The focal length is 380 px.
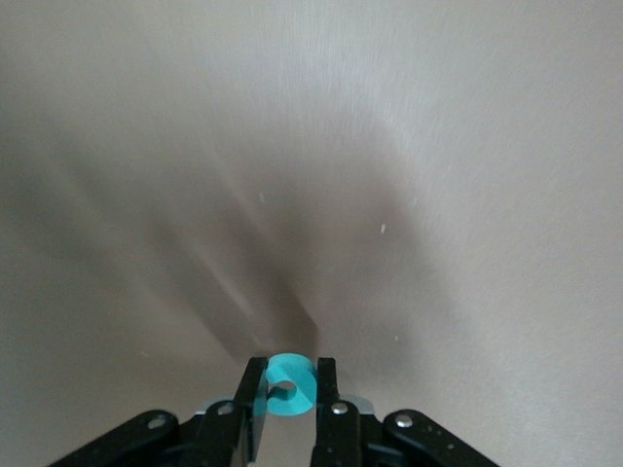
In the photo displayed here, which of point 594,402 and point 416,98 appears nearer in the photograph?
point 416,98

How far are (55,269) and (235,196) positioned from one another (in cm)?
8.5

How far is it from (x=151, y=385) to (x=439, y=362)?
0.131 meters

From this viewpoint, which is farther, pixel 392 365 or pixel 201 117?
pixel 392 365

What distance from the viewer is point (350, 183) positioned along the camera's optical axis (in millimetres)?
149

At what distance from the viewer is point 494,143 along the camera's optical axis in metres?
0.144

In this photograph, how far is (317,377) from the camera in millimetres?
154

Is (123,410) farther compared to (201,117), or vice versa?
(123,410)

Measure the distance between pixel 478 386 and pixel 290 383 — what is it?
8.4 cm

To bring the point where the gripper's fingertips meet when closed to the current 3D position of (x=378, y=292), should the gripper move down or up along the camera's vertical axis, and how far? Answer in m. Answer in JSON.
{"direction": "up", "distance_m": 0.039}

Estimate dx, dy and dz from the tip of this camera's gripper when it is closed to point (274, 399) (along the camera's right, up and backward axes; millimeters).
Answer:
(-6, -2, 14)

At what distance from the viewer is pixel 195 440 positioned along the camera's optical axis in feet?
0.314

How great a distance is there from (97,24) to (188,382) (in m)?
0.150

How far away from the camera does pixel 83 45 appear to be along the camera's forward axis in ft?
0.457

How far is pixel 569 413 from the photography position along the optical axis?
170 millimetres

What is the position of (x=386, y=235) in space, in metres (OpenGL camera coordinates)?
(0.029, 0.001, -0.153)

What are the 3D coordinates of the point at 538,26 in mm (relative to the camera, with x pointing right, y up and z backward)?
(81, 76, -134)

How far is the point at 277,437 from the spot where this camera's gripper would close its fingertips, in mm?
35

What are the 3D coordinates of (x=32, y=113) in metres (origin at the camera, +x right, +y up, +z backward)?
(-0.110, 0.048, -0.145)

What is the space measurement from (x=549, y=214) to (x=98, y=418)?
0.219 metres

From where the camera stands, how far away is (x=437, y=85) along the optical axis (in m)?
0.140

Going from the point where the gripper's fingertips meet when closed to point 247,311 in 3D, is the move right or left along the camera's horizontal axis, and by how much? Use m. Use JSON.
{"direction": "left", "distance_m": 0.018}

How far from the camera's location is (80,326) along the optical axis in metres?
0.166

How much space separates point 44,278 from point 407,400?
169 millimetres

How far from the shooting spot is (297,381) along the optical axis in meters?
0.147
